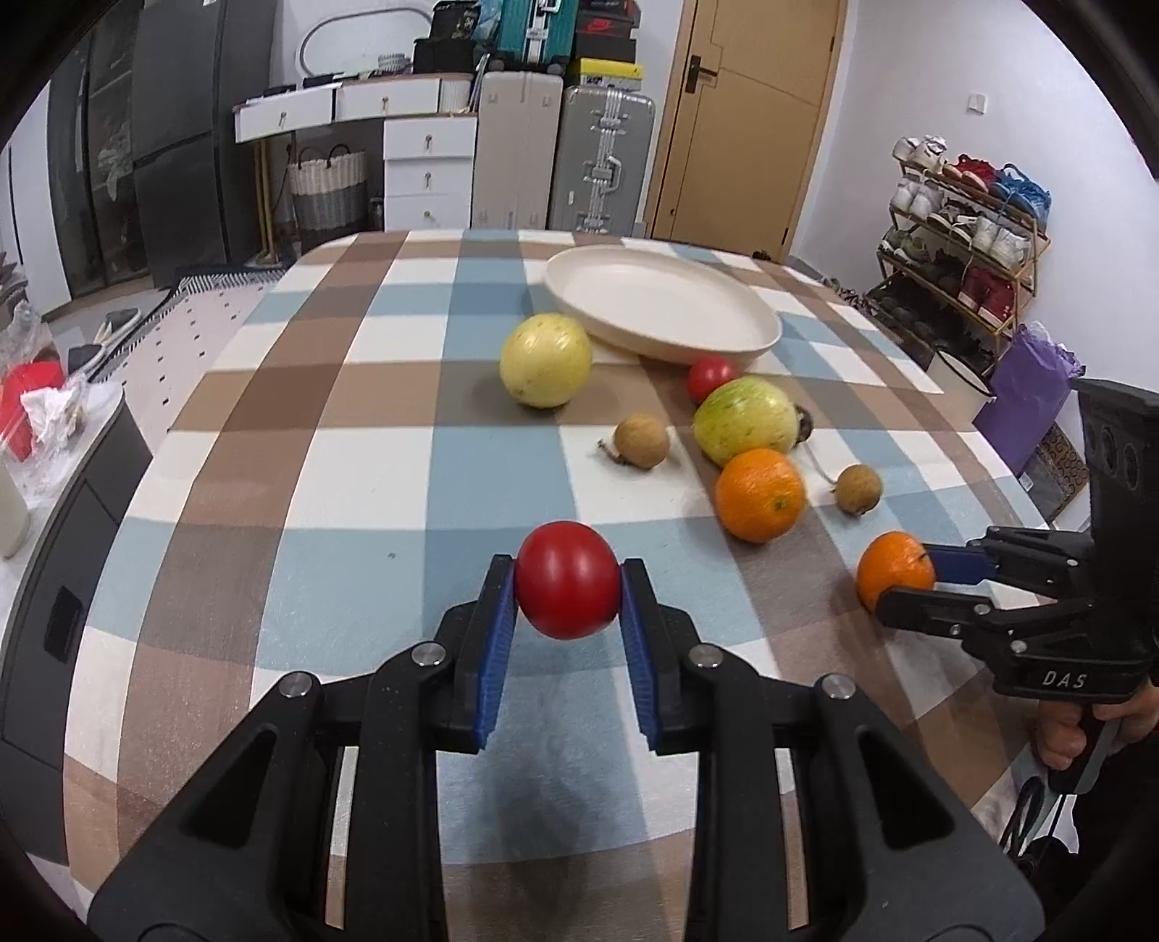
What does the yellow fruit measure across in centimeters?
Approximately 5.9 cm
I want to know how far the red tomato is from the camera. Report lengths in centimeters.
Approximately 11.2 cm
What distance is the yellow fruit from the camera at in centimeters?
Approximately 25.0 cm
